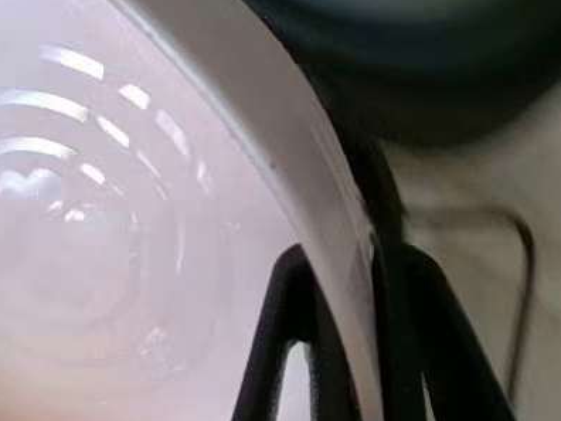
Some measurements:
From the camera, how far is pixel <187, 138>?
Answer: 14.1 centimetres
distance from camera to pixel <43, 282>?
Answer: 15.5 centimetres
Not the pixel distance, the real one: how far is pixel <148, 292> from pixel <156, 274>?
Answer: 0.4 centimetres
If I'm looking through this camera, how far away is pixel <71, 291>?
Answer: 15.5 centimetres
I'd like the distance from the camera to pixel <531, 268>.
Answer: 54.0 centimetres
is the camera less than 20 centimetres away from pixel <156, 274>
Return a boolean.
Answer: true
